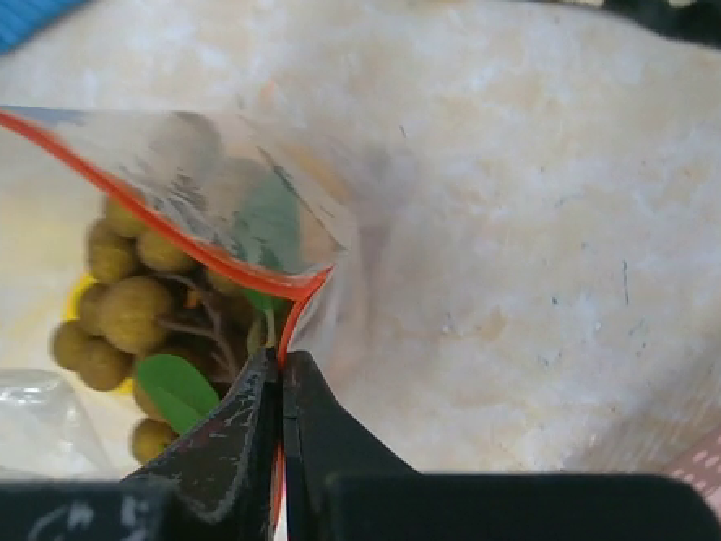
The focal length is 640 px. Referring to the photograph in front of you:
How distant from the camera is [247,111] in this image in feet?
1.327

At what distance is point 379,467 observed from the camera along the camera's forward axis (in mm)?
81

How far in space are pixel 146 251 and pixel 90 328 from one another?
0.135ft

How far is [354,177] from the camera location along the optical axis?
1.282 ft

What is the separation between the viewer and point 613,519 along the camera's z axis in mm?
34

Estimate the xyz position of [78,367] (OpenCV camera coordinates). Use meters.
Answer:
(-0.107, 0.037, 0.232)

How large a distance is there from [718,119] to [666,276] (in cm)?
9.2

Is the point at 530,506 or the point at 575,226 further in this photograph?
the point at 575,226

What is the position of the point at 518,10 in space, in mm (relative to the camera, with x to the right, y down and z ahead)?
(94, -156, 389)

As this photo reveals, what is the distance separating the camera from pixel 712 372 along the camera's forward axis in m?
0.356

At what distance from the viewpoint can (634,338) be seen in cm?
36.2

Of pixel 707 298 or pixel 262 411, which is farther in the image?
pixel 707 298

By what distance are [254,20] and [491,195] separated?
0.191 meters

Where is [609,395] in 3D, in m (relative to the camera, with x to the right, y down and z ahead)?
(0.135, 0.068, 0.361)

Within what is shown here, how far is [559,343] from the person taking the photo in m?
0.367

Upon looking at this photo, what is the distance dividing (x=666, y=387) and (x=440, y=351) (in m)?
0.121

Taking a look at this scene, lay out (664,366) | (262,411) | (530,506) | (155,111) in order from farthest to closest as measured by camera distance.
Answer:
(155,111), (664,366), (262,411), (530,506)

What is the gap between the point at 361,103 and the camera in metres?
0.395

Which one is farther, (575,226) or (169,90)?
(169,90)

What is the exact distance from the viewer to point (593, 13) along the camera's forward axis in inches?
15.08

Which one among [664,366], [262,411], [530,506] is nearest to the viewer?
[530,506]

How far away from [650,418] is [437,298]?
130 millimetres

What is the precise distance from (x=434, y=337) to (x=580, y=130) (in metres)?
0.145
